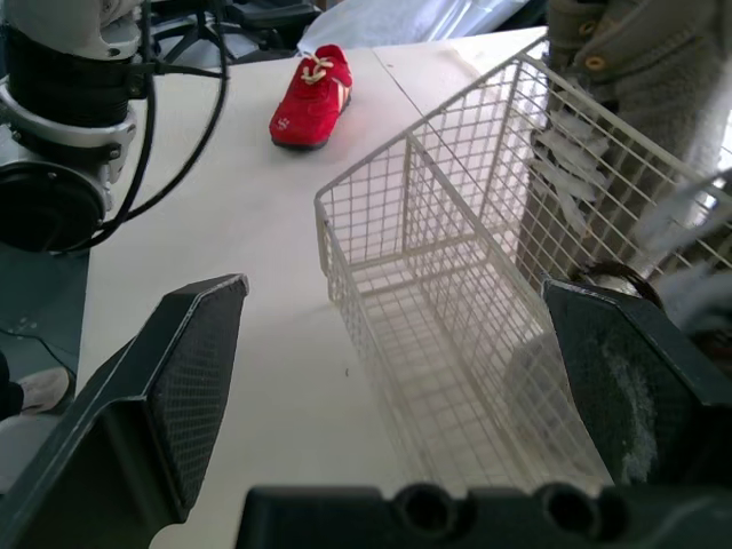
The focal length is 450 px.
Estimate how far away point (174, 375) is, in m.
0.065
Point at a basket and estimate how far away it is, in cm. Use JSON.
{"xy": [405, 243], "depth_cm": 35.3}
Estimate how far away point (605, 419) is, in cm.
7.5
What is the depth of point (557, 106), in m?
0.245
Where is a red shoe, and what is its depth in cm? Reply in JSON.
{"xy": [311, 108], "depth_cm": 50.0}
